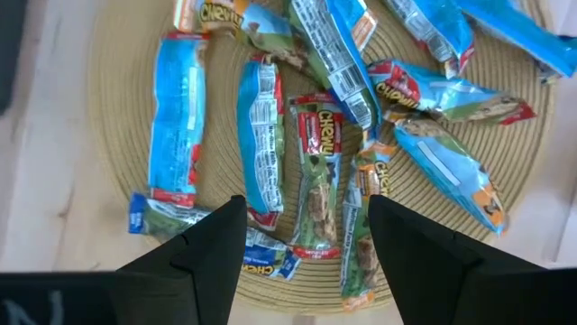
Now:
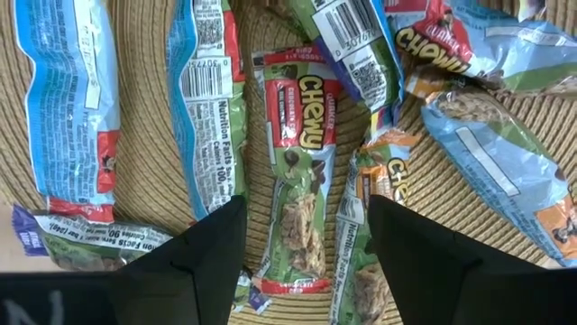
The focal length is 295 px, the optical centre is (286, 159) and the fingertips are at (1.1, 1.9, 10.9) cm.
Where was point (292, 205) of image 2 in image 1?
[315, 190]
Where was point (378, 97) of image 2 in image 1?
[366, 121]
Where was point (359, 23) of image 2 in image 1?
[353, 80]
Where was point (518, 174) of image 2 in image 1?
[458, 170]
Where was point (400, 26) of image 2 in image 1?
[377, 81]
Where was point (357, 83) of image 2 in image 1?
[354, 113]
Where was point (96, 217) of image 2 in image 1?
[183, 202]
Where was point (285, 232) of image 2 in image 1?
[311, 208]
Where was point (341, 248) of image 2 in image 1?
[347, 225]
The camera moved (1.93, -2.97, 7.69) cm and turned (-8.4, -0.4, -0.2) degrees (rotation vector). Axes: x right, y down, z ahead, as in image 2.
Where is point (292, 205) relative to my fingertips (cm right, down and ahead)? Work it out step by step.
In image 1: (315, 190)
Lens distortion: small
With the camera's turn undone = (315, 190) rotated by (8.4, 0.4, 0.2) degrees = (317, 147)
Parallax in y = 147 − 205 = -58 px
Pixels from centre = 147 − 159 = -12 px
Depth = (focal length × move down − pixels from centre × move ahead) ÷ parallax = (295 × (-2.97) − (-12) × 7.69) ÷ (-58) = (-876.15 − (-92.28)) ÷ (-58) = -783.87 ÷ (-58) = 13.5 cm
Right of the camera = (x − centre x) × depth ÷ focal length = (292 − 286) × 13.5 ÷ 295 = 0.3 cm
Down from the camera = (y − centre y) × depth ÷ focal length = (205 − 159) × 13.5 ÷ 295 = 2.1 cm
From the fingertips = (right, down, depth) − fingertips = (0.3, 2.1, 13.5) − (1.1, 1.9, 10.9) = (-0.8, 0.2, 2.6) cm
Between the fingers? no
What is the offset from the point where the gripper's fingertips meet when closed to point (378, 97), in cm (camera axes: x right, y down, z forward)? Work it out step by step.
In image 1: (366, 121)
Lens distortion: small
With the camera's turn undone = (366, 121) rotated by (8.4, 0.4, 0.2) degrees = (371, 76)
Parallax in y = 76 − 97 = -21 px
Pixels from centre = 76 − 159 = -83 px
Depth = (focal length × move down − pixels from centre × move ahead) ÷ parallax = (295 × (-2.97) − (-83) × 7.69) ÷ (-21) = (-876.15 − (-638.27)) ÷ (-21) = -237.88 ÷ (-21) = 11.3 cm
Right of the camera = (x − centre x) × depth ÷ focal length = (378 − 286) × 11.3 ÷ 295 = 3.5 cm
Down from the camera = (y − centre y) × depth ÷ focal length = (97 − 159) × 11.3 ÷ 295 = -2.4 cm
From the fingertips = (right, down, depth) − fingertips = (3.5, -2.4, 11.3) − (1.1, 1.9, 10.9) = (2.4, -4.3, 0.4) cm
Between the fingers? no
